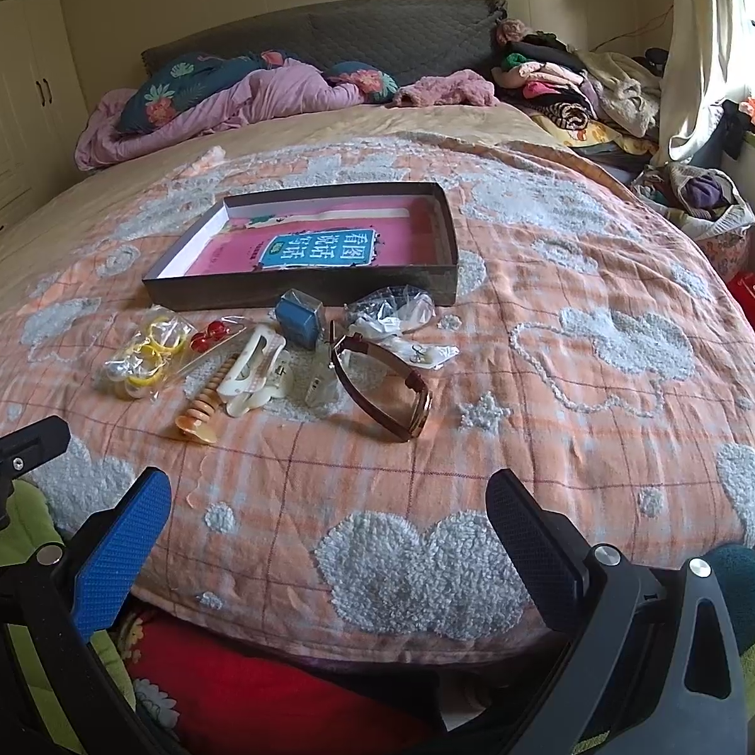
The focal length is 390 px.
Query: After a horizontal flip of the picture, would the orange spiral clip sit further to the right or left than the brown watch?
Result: right
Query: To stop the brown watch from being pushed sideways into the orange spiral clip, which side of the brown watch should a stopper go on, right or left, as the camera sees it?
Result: left
